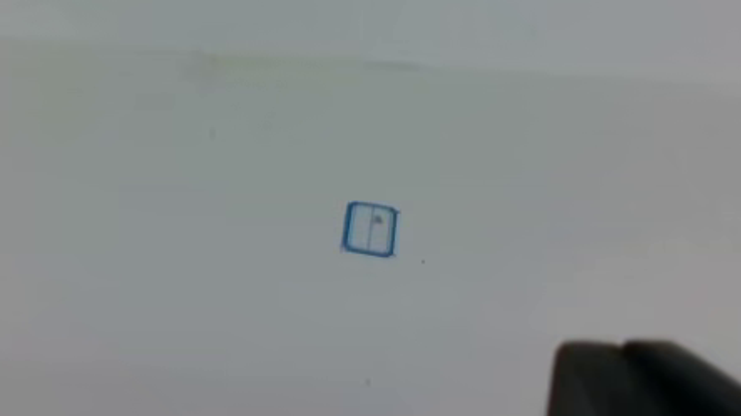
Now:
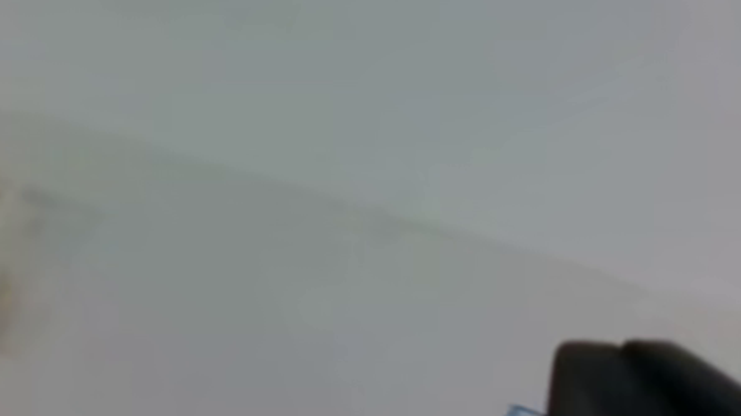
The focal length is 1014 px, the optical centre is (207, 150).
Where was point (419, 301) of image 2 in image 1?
[236, 124]
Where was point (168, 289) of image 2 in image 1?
out of view
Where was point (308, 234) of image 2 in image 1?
[109, 82]
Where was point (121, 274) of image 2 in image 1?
out of view
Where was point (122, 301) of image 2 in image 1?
out of view
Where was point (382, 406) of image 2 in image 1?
[212, 231]
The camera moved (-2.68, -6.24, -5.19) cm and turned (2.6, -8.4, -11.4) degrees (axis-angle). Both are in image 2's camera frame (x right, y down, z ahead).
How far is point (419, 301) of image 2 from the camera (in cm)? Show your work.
In image 1: (236, 124)
Lens distortion: small
With the camera's turn undone = (236, 124) rotated by (-2.6, 8.4, 11.4) degrees = (386, 191)
Shift in y = 191 − 301 = -110 px
Pixels from centre = 191 − 150 = 41 px
Depth = (focal length × move down − pixels from centre × move ahead) / shift = (1014 × (-6.24) − 41 × (-5.19)) / (-110) = (-6327.36 − (-212.79)) / (-110) = -6114.57 / (-110) = 55.6 cm
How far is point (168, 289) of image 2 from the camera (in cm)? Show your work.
In image 1: out of view, so can't triangulate
Estimated depth ≈ 54.1 cm
